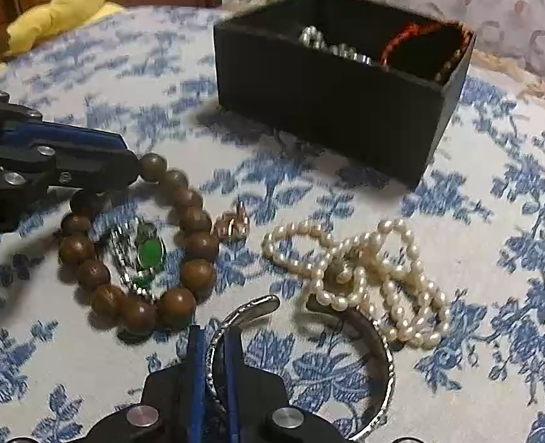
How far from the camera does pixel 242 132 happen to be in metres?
0.221

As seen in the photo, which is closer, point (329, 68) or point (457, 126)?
point (329, 68)

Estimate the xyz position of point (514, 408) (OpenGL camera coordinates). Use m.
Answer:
(0.094, -0.067, -0.116)

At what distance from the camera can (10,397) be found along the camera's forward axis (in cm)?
10.8

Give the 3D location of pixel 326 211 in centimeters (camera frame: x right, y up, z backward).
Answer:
(2.5, 0.5, -18.0)

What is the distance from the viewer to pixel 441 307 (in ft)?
0.470

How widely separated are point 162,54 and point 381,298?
0.876 feet

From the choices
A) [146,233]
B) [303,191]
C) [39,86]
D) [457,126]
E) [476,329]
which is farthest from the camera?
[39,86]

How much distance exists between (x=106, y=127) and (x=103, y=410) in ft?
0.570

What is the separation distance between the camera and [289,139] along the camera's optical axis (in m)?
0.217

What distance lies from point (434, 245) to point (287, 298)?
7.4cm

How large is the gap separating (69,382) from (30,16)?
2.057 feet

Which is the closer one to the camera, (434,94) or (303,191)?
(434,94)

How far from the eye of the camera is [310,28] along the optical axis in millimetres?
279

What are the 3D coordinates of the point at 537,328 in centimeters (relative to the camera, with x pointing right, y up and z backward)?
(11.7, -4.3, -13.9)

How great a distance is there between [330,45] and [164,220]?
207 mm

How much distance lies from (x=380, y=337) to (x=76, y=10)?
0.695 meters

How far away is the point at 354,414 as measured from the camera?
117 mm

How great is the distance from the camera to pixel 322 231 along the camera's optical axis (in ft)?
0.548

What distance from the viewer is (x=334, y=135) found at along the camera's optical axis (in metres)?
0.202

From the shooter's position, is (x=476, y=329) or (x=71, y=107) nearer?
(x=476, y=329)

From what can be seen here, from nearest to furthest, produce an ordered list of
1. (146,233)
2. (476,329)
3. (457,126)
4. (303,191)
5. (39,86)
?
1. (476,329)
2. (146,233)
3. (303,191)
4. (457,126)
5. (39,86)

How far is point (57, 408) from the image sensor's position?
0.109 meters
